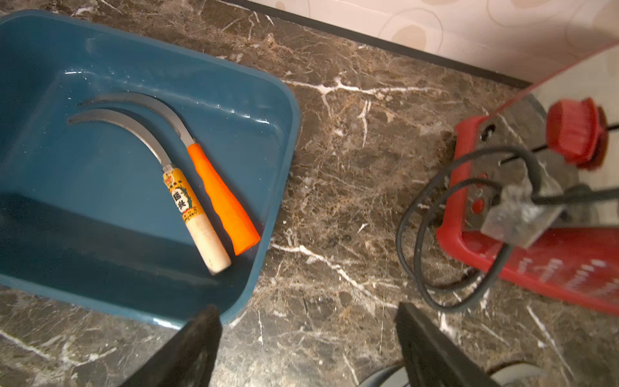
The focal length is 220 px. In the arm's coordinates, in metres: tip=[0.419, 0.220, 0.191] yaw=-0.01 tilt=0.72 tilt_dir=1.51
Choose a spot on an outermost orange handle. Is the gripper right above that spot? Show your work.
Outermost orange handle: pixel (237, 223)
Spot straight below the gripper: (303, 276)
Offset right in the picture ≈ -0.077 m
Offset up in the picture ≈ 0.055 m
Picture right, in the arm's axes = (cos(yaw), sin(yaw)) = (cos(-0.01), sin(-0.01)) = (1.000, -0.010)
Picture up, in the arm's axes = (-sin(yaw), cos(yaw)) = (0.010, 1.000)
Move = offset right × picture right + offset up × picture up = -0.077 × (1.000, -0.010) + 0.055 × (0.010, 1.000) = (-0.076, 0.056) m
New position = tip + move = (0.419, 0.220) + (-0.076, 0.056) = (0.343, 0.276) m
Length of the move = √((-0.076)² + 0.056²) = 0.094 m
Lined up (within 0.02 m)? 0.094 ≥ 0.02, so no
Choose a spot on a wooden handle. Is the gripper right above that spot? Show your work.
Wooden handle: pixel (205, 237)
Spot straight below the gripper: (303, 276)
Offset right in the picture ≈ -0.109 m
Offset up in the picture ≈ 0.040 m
Picture right, in the arm's axes = (cos(yaw), sin(yaw)) = (cos(-0.01), sin(-0.01)) = (1.000, -0.010)
Picture up, in the arm's axes = (-sin(yaw), cos(yaw)) = (0.010, 1.000)
Move = offset right × picture right + offset up × picture up = -0.109 × (1.000, -0.010) + 0.040 × (0.010, 1.000) = (-0.109, 0.041) m
New position = tip + move = (0.419, 0.220) + (-0.109, 0.041) = (0.310, 0.261) m
Length of the move = √((-0.109)² + 0.041²) = 0.116 m
Lined up (within 0.02 m)? 0.116 ≥ 0.02, so no
